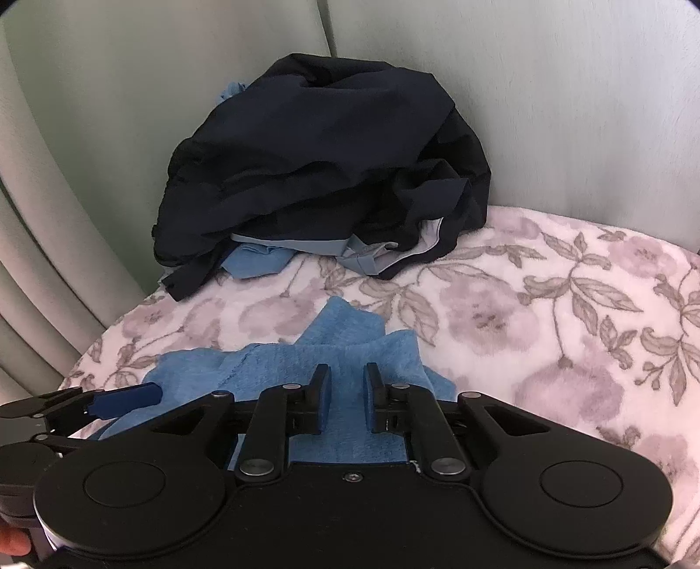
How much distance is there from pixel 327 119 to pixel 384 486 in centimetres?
19.5

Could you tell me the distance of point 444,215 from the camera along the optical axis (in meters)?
0.232

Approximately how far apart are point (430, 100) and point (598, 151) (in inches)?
6.14

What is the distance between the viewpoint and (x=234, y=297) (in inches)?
10.98

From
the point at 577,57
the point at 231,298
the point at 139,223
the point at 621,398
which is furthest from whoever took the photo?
the point at 139,223

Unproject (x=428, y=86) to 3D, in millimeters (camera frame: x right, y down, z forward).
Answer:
(50, -142, 188)

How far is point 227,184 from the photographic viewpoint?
0.858 ft

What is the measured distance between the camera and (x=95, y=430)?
0.619 feet

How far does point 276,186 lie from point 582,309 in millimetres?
239

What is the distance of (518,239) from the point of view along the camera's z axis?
25.1cm

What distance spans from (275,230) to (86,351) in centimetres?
26.6

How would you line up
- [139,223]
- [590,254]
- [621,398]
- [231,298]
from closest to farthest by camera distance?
[621,398]
[590,254]
[231,298]
[139,223]

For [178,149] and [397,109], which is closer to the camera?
[397,109]

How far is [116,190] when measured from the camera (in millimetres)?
309

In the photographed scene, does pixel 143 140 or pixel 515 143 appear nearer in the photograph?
pixel 515 143

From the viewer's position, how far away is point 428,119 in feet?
0.647

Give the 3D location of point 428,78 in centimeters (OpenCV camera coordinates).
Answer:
(5.1, -14.9, 18.9)

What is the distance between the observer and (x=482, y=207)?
0.266 metres

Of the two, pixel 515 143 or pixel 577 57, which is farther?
pixel 515 143

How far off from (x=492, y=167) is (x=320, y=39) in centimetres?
21.5

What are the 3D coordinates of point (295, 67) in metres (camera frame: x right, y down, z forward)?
(-0.042, -0.155, 0.184)

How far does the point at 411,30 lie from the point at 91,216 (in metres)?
0.401

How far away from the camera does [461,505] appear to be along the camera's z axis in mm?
46
